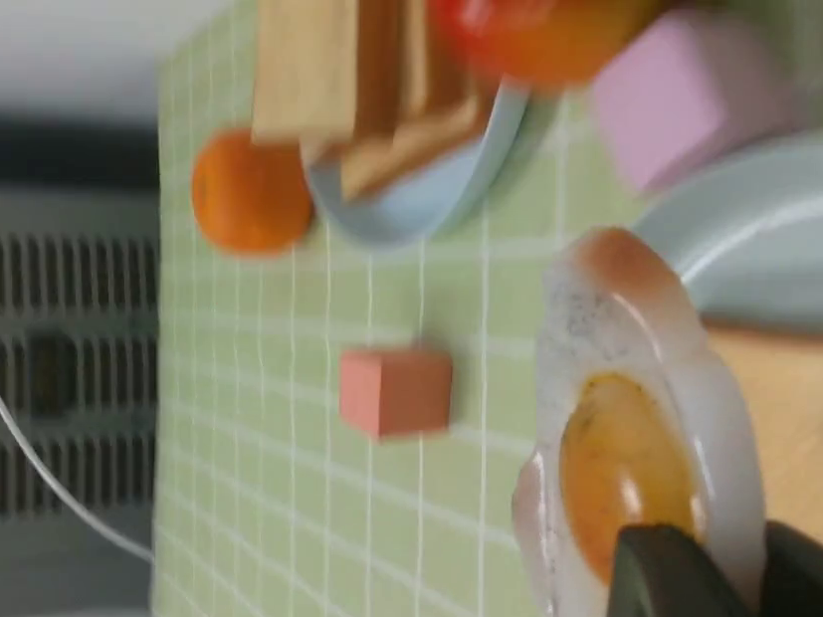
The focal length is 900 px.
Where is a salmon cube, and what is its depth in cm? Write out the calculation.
Location: (394, 389)
Edges: (339, 395), (453, 382)
Size in pixels = sqrt((453 - 339)^2 + (395 - 382)^2) = 115 px
Physical size: about 5.0 cm
Depth = focal length * physical size / size in pixels = 900 * 5.0 / 115 = 39.1 cm
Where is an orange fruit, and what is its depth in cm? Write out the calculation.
Location: (245, 195)
Edges: (248, 129), (257, 254)
Size in pixels = sqrt((257 - 248)^2 + (254 - 129)^2) = 125 px
Physical size: about 6.6 cm
Depth = focal length * physical size / size in pixels = 900 * 6.6 / 125 = 47.5 cm
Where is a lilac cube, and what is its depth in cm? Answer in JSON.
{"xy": [678, 94], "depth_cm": 22.5}
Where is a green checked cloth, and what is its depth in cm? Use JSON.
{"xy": [289, 498], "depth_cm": 54.3}
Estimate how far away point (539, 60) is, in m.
0.25
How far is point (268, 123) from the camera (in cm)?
38.5
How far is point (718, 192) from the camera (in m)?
0.24
